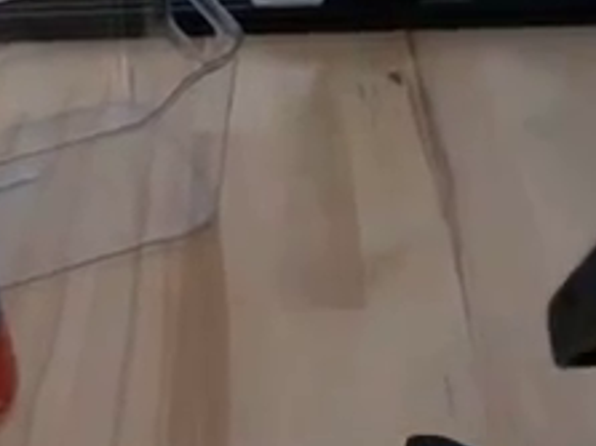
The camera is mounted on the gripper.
Camera-to-surface at (458, 260) range, in millimeters? Just the number.
475

The surface at (185, 356) closer than 960 millimetres to the lens?
Yes

Range to the surface at (215, 145), in millimeters? Just the number.
542

What's farther from the viewpoint: the surface at (204, 209) or the surface at (113, 353)?
surface at (204, 209)

I'd like to know the distance between the surface at (204, 209) and the surface at (215, 145). Give it in millimeters. Just the number.
59

How far is the surface at (506, 441) from me, looking through this camera, in millimeters? Just the number.
389

